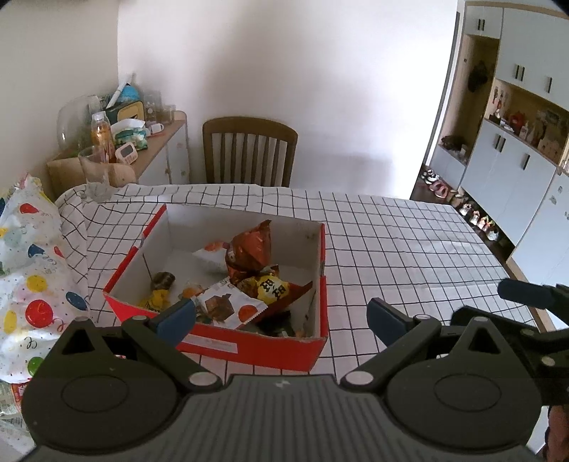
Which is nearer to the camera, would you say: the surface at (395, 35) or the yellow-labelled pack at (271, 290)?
yellow-labelled pack at (271, 290)
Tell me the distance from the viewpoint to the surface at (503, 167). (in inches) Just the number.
65.6
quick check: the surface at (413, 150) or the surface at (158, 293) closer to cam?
surface at (158, 293)
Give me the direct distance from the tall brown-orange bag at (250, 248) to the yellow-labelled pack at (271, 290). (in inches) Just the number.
2.5
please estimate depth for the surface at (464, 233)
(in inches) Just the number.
24.8
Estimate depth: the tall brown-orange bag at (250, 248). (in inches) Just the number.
14.4
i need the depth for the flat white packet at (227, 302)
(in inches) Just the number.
12.7
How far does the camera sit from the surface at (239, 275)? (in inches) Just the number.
15.1
